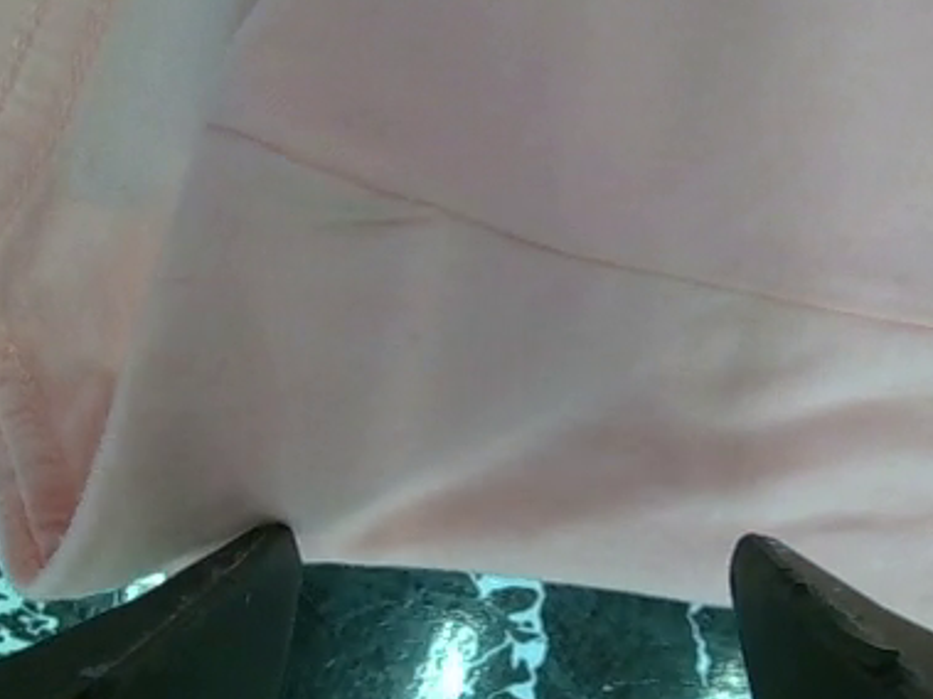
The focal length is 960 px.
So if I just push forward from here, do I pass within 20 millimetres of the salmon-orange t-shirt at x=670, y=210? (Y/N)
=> N
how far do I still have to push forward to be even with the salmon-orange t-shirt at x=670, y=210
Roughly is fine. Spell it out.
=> Forty-one millimetres
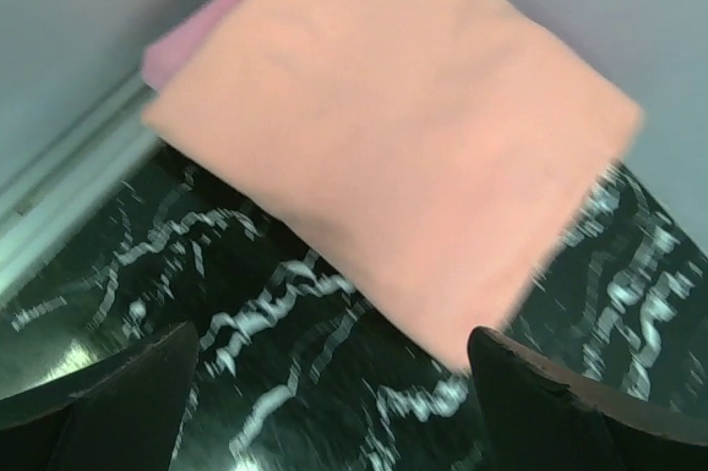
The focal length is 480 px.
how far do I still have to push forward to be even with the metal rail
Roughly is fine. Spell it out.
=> One hundred three millimetres
